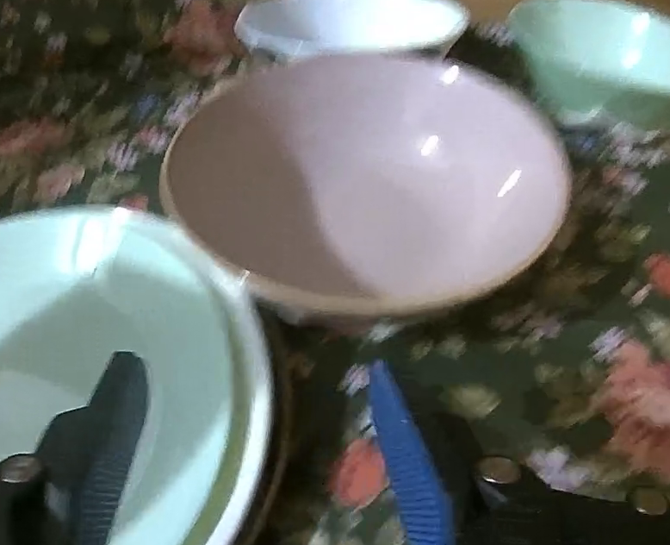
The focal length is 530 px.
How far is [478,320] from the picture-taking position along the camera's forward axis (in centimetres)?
20.7

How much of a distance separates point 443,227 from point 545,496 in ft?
0.563

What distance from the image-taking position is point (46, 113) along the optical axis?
0.338m

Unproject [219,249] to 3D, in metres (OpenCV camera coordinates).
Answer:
(-0.041, -0.008, 0.184)

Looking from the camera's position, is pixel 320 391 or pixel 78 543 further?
pixel 320 391

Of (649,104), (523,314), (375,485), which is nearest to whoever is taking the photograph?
(375,485)

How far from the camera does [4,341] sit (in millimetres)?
198

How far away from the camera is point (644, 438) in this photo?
0.163 meters

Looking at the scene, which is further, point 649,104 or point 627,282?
point 649,104

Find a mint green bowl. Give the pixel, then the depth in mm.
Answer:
(615, 64), 325 mm

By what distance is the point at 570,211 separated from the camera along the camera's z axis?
0.249 m

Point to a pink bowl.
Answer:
[365, 176]

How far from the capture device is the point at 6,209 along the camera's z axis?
10.88 inches

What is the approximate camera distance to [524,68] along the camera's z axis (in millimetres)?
346

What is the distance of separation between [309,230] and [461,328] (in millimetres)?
81

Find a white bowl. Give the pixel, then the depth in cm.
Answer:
(348, 21), 35.4 cm

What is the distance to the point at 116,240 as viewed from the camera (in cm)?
20.8

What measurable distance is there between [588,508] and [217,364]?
0.126 metres

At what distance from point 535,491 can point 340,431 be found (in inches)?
4.36

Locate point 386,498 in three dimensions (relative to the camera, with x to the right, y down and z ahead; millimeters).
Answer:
(18, 72, 160)
